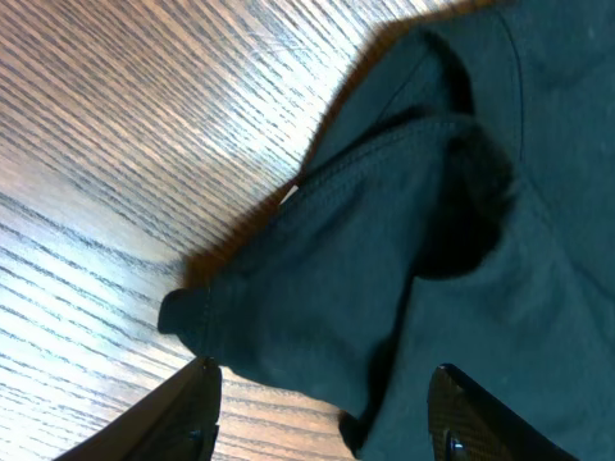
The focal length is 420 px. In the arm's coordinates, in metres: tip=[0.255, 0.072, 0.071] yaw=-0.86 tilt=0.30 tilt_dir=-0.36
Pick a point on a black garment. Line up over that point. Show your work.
Black garment: pixel (547, 279)
Spot straight below the gripper: (279, 268)
Gap right in the picture: about 0.111 m
Gap up in the picture: about -0.011 m
Picture right, in the arm's axes = (cos(yaw), sin(yaw)) = (cos(-0.86), sin(-0.86)) = (0.652, -0.758)
Picture up, in the arm's axes = (-sin(yaw), cos(yaw)) = (0.758, 0.652)
Move = gap right * picture right + gap up * picture up = 0.111 * (0.652, -0.758) + (-0.011) * (0.758, 0.652) = (0.064, -0.091) m
Target = tip + move = (0.255, 0.072) + (0.064, -0.091) = (0.319, -0.019) m
Distance to move = sqrt(0.064^2 + (-0.091)^2) = 0.111 m
Lined up already (within 0.02 m)? 0.111 >= 0.02, so no
